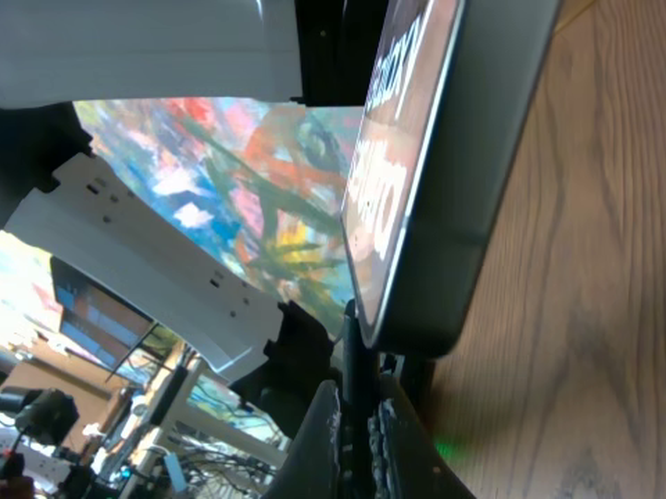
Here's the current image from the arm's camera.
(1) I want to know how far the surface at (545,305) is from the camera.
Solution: 35.2 cm
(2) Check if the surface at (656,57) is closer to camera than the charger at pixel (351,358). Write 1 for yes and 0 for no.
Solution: 0
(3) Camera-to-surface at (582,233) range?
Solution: 36.0 cm
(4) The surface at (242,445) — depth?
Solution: 138.3 cm
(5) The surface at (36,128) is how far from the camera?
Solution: 27.7 cm
